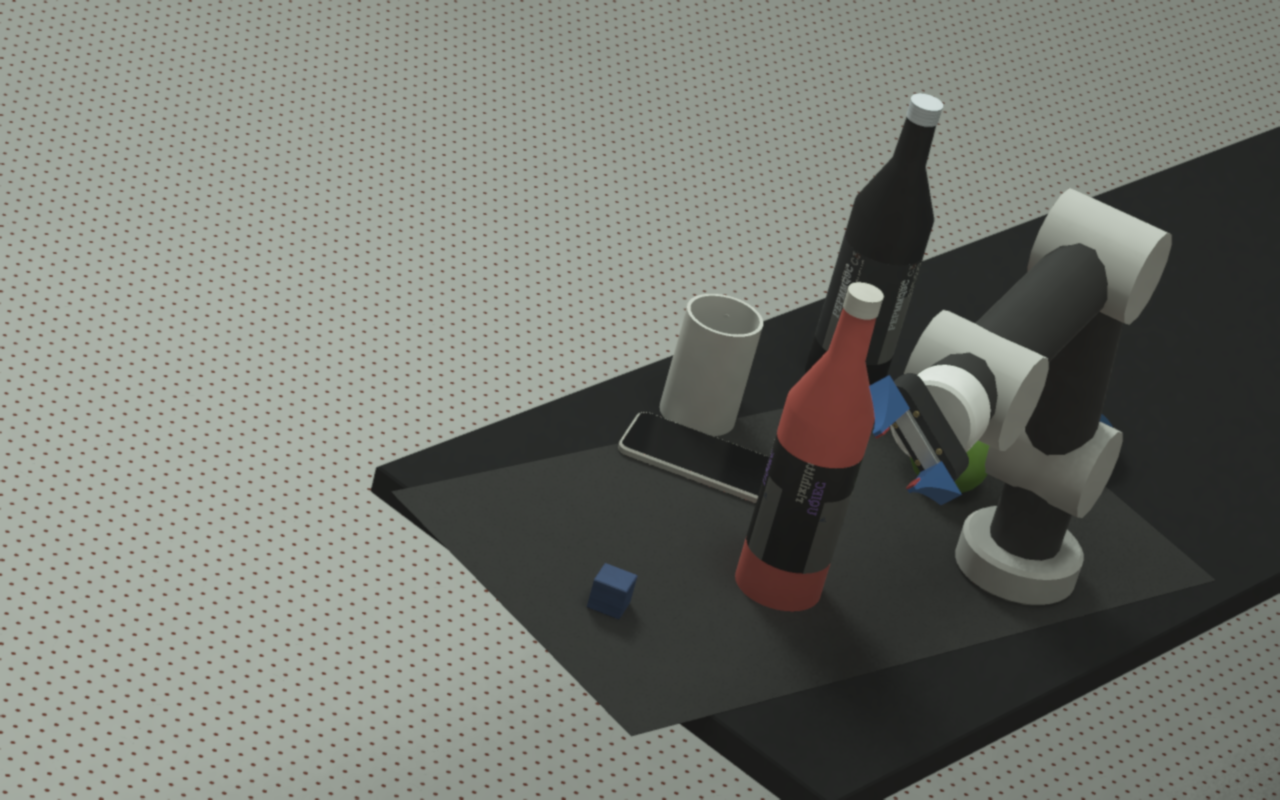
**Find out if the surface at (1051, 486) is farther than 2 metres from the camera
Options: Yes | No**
Yes

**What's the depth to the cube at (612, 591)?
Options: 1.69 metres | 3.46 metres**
3.46 metres

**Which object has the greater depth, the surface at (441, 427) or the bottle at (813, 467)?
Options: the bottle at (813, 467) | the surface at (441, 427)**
the surface at (441, 427)

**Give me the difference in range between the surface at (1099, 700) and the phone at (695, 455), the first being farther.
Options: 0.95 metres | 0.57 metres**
0.95 metres

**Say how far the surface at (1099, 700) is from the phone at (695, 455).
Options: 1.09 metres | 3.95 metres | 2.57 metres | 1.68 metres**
1.09 metres

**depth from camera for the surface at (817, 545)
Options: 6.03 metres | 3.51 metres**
3.51 metres

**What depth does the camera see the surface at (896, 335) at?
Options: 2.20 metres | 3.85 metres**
3.85 metres

